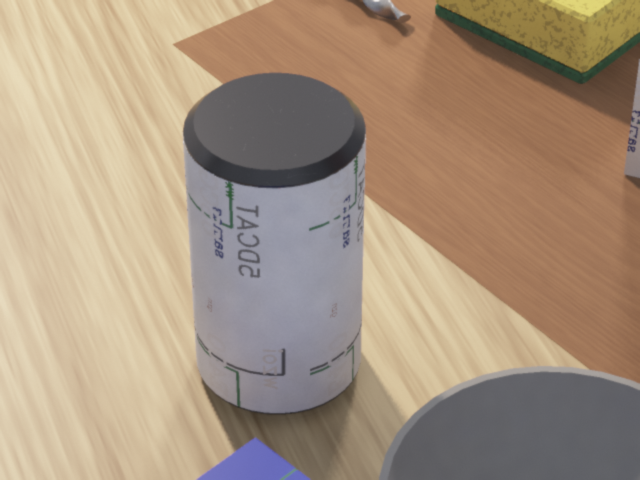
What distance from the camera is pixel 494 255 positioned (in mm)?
788

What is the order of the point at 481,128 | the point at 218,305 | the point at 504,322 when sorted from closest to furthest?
the point at 218,305 → the point at 504,322 → the point at 481,128

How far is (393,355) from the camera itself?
0.742m

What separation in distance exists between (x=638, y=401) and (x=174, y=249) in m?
0.221

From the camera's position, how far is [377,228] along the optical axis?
0.802 metres

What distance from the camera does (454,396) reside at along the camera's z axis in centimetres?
67.3

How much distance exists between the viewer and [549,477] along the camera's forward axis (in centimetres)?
68.4

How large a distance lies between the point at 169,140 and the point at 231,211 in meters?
0.207

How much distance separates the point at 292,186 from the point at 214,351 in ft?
0.311

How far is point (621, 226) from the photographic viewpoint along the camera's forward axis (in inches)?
31.59

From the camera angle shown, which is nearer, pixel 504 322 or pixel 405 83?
pixel 504 322

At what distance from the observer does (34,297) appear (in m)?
0.768

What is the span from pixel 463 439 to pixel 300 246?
96 millimetres

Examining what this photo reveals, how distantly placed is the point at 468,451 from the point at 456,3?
11.97 inches

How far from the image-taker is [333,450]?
702 mm

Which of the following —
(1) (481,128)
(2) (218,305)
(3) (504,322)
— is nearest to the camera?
(2) (218,305)

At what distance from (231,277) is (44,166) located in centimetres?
19.5

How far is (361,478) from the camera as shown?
2.268 feet

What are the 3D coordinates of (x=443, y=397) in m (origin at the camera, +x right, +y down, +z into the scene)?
(0.045, 0.058, 0.671)

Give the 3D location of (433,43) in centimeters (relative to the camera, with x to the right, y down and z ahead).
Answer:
(5.6, -9.7, 90.8)

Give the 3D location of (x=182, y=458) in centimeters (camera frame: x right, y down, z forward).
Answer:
(-5.2, 8.3, 69.9)

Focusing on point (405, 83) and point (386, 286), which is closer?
point (386, 286)

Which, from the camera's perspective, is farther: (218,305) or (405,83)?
(405,83)
